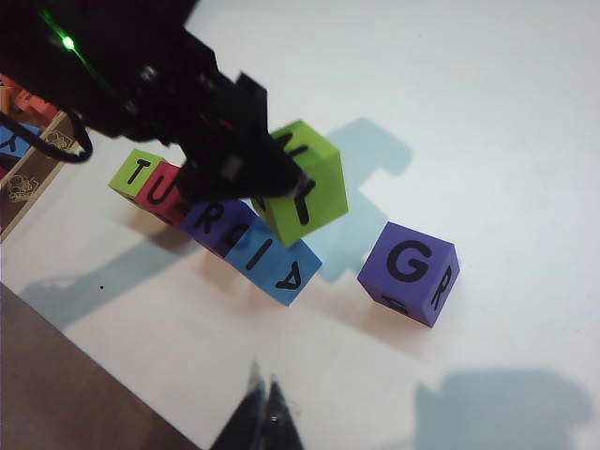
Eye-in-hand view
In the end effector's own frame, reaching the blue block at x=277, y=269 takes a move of 0.019 m left, 0.140 m down and 0.224 m forward.
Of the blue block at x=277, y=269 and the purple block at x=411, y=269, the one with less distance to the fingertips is the purple block.
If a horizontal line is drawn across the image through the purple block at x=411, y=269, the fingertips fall below it.
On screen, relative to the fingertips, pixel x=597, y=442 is lower.
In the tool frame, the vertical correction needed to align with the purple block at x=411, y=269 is 0.099 m down.
